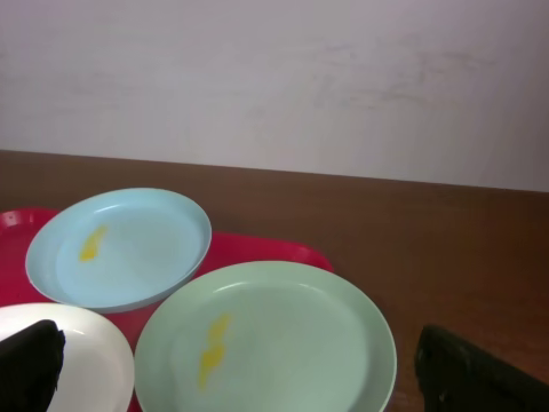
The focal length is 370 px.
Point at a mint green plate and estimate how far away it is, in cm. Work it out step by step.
Pixel: (267, 339)
Opposite edges: (141, 337), (391, 337)
Size in pixels = 391 − 141 = 250 px
Actual size ≈ 18.5 cm
Distance = focal length × actual size ÷ size in pixels = 370 × 18.5 ÷ 250 = 27.4 cm
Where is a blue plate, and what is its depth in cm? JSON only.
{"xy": [117, 252], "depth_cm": 40.0}
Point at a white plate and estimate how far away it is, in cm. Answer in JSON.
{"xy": [96, 375], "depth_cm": 27.3}
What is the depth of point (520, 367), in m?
0.292
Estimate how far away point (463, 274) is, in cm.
39.4
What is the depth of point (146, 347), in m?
0.280
